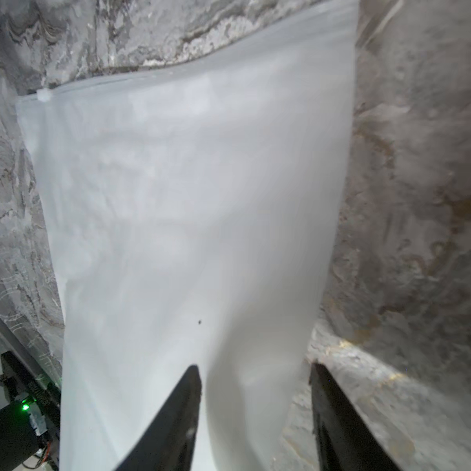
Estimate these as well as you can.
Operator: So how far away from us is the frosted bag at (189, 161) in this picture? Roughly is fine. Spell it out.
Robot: one hundred twenty-four millimetres
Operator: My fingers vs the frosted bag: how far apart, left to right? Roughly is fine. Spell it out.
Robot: left thirty-three millimetres
